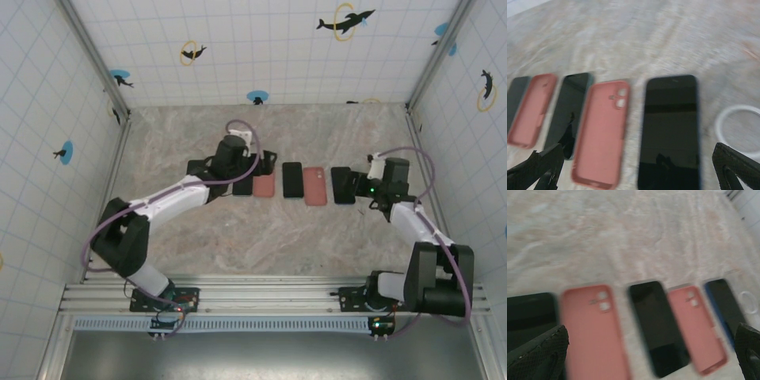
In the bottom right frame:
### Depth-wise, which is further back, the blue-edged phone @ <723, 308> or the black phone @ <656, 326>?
The blue-edged phone.

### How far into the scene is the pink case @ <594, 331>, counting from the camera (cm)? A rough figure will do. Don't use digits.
Twenty-four centimetres.

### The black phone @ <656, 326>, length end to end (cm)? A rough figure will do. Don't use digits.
Fourteen centimetres.

